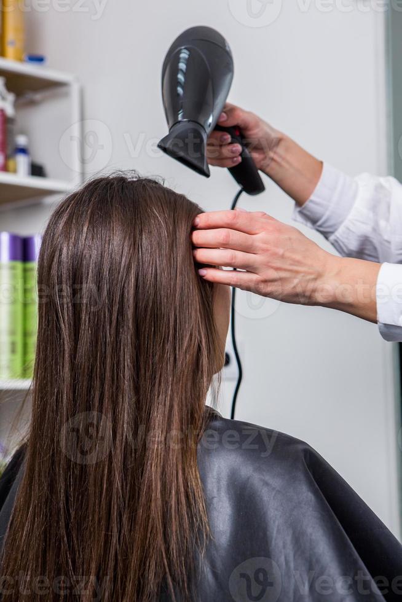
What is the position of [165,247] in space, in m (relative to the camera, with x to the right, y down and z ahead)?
(-0.05, -0.07, 0.80)

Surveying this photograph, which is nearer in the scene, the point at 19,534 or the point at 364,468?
the point at 19,534

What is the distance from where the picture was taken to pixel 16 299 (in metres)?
1.55

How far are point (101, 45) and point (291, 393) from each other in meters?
1.13

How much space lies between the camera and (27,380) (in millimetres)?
1564

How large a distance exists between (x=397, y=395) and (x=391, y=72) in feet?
2.13

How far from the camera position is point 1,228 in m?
1.91

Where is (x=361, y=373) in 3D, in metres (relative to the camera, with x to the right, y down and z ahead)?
(0.34, 0.15, 1.25)

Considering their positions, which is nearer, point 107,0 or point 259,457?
point 259,457

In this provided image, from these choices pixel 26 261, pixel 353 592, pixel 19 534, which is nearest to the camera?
pixel 353 592

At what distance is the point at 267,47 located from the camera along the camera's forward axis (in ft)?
4.52

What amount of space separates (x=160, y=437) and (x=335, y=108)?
85 centimetres

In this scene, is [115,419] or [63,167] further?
[63,167]

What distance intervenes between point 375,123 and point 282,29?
0.33 metres

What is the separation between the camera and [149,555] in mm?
768

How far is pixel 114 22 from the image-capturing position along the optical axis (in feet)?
5.50

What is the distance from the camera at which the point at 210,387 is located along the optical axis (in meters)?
0.93

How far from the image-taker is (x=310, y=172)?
1212 mm

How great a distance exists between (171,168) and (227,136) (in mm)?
426

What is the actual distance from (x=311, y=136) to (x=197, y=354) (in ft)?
2.36

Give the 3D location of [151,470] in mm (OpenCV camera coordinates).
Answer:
(-65, 222, 776)

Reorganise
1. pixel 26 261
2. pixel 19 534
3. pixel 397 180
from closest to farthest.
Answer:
pixel 19 534
pixel 397 180
pixel 26 261

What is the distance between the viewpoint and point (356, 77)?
1247 millimetres
